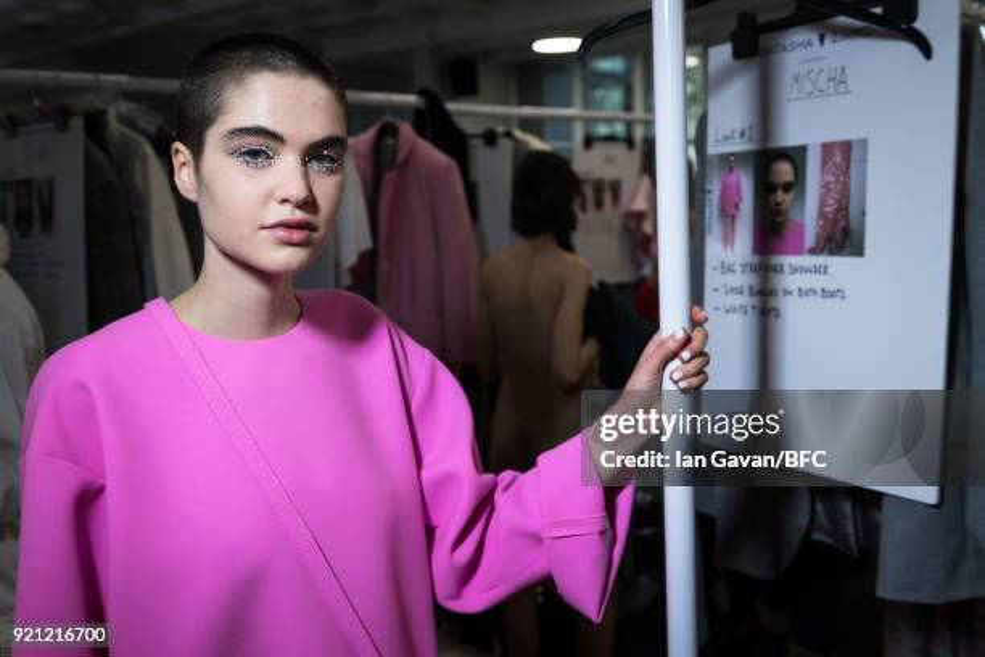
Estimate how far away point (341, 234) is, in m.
2.221
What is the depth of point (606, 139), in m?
3.848
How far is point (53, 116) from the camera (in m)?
2.008
